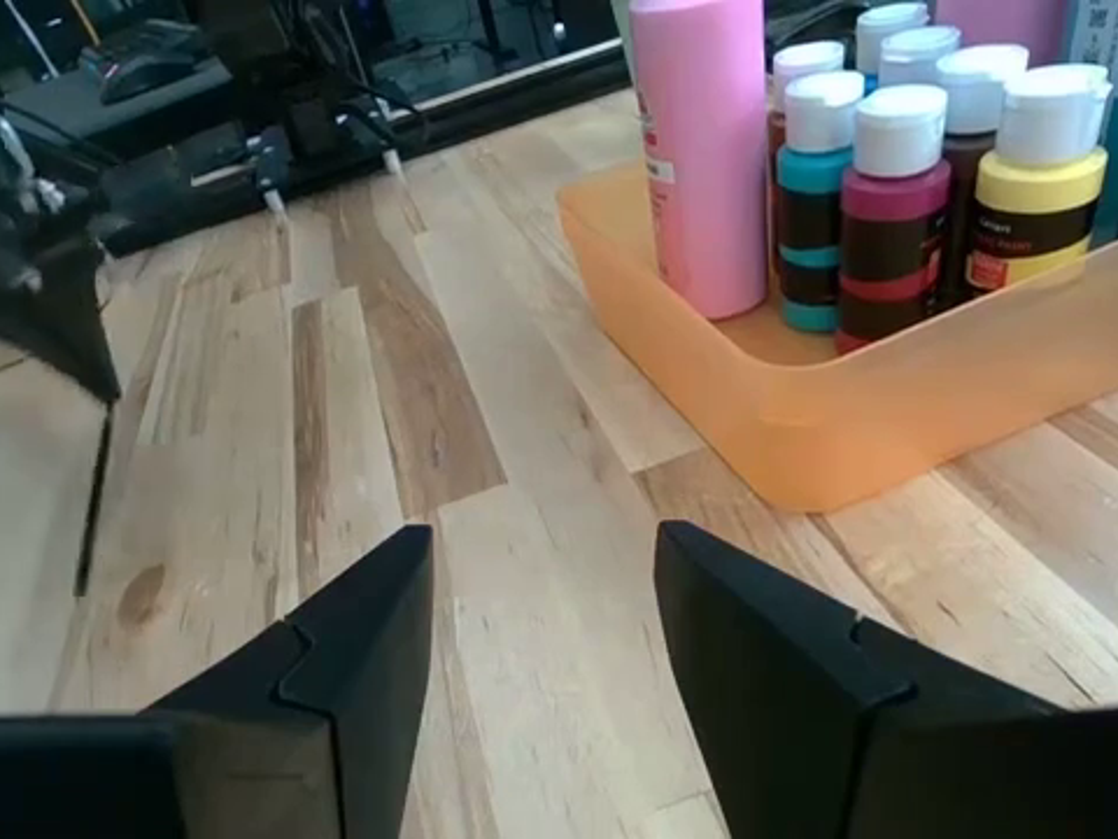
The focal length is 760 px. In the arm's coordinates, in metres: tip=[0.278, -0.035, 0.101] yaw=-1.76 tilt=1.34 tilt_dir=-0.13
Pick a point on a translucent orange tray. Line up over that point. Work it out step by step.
Translucent orange tray: pixel (937, 371)
Spot straight below the gripper: below the image
Error right in the image ≈ 0.107 m
Error up in the image ≈ 0.107 m
Image right, in the arm's axes = (cos(yaw), sin(yaw)) = (cos(-1.76), sin(-1.76)) = (-0.188, -0.982)
Image up, in the arm's axes = (-sin(yaw), cos(yaw)) = (0.982, -0.188)
Move = error right × image right + error up × image up = 0.107 × (-0.188, -0.982) + 0.107 × (0.982, -0.188) = (0.085, -0.125) m
Target = tip + move = (0.278, -0.035) + (0.085, -0.125) = (0.363, -0.160) m
Distance to move = √(0.085² + (-0.125)²) = 0.151 m
Lined up to begin with (within 0.02 m)? 0.151 ≥ 0.02, so no
